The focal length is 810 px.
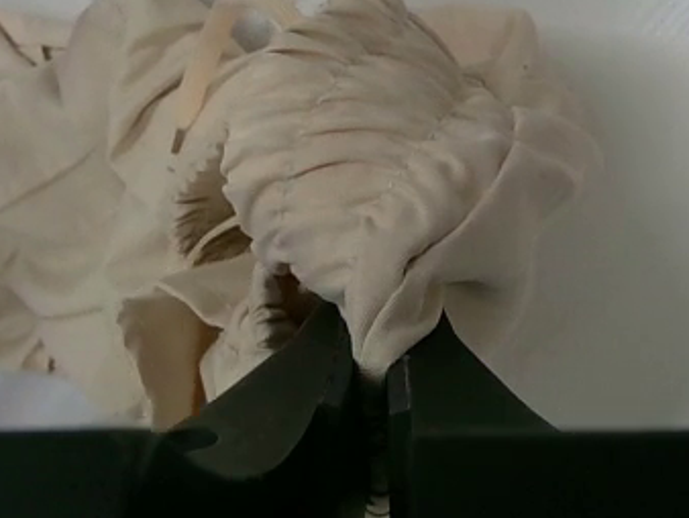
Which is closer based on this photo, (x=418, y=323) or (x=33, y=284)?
(x=418, y=323)

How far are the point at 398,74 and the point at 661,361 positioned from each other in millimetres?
194

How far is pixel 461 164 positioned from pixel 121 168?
28.1 centimetres

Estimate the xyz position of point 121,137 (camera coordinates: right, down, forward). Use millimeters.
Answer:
(-101, -56, 373)

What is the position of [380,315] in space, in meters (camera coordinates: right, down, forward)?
(0.005, 0.007, 0.111)

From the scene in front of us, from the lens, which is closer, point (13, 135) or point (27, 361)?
point (13, 135)

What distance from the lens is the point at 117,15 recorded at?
383 mm

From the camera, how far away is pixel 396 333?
4.22 inches

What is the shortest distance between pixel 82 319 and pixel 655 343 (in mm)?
300

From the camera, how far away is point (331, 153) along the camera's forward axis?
0.424 ft

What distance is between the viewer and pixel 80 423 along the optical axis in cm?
52.8

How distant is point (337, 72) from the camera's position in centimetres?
13.8

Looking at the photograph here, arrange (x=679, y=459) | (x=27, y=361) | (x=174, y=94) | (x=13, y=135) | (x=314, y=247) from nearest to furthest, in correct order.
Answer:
(x=679, y=459), (x=314, y=247), (x=174, y=94), (x=13, y=135), (x=27, y=361)

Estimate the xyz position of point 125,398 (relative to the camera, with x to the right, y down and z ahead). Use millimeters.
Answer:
(-109, 69, 422)

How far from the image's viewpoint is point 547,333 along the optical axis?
1.023 feet

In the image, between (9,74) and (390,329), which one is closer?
(390,329)

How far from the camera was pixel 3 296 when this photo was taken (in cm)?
50.0

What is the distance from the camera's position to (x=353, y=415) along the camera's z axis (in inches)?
3.73

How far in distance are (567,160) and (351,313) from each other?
0.162 feet

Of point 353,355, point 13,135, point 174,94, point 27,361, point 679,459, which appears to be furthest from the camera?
point 27,361

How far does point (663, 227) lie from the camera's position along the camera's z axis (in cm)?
27.6

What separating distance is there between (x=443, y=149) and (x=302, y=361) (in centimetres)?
4.6

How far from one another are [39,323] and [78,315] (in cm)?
4.3
